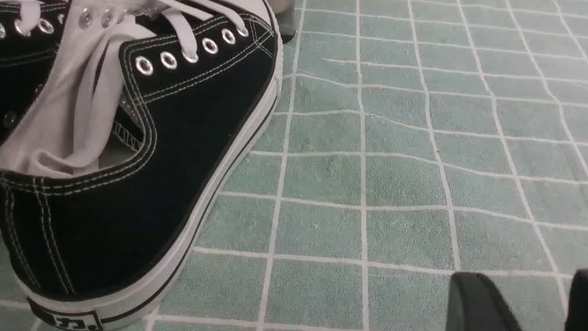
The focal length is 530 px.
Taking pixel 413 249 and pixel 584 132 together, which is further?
pixel 584 132

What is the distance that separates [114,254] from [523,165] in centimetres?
25.4

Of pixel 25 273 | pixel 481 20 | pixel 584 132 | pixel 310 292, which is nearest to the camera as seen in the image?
pixel 25 273

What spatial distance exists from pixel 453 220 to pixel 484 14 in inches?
11.31

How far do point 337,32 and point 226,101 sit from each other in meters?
0.186

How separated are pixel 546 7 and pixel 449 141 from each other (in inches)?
10.53

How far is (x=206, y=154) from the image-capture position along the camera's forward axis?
27.9 cm

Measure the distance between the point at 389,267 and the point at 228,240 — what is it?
8.5 cm

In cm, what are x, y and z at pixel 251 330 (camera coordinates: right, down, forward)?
(-1.9, 7.5, 23.9)

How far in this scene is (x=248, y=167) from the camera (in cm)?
32.2

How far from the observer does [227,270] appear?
26.4 cm

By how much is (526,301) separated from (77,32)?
255mm

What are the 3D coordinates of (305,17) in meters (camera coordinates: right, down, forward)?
(0.011, -0.131, 0.477)

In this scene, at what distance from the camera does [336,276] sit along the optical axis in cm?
26.4

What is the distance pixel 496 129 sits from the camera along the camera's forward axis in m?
0.365

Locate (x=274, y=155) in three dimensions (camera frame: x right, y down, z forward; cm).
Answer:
(-1.2, -0.6, 33.1)

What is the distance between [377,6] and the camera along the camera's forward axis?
0.504 meters

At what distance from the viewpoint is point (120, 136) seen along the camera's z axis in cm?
27.1

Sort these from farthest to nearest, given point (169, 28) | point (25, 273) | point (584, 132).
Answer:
point (584, 132) → point (169, 28) → point (25, 273)

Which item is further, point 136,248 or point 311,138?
point 311,138

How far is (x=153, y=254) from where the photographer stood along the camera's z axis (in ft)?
0.758

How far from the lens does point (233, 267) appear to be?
0.870 feet

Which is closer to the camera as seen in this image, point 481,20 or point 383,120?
point 383,120
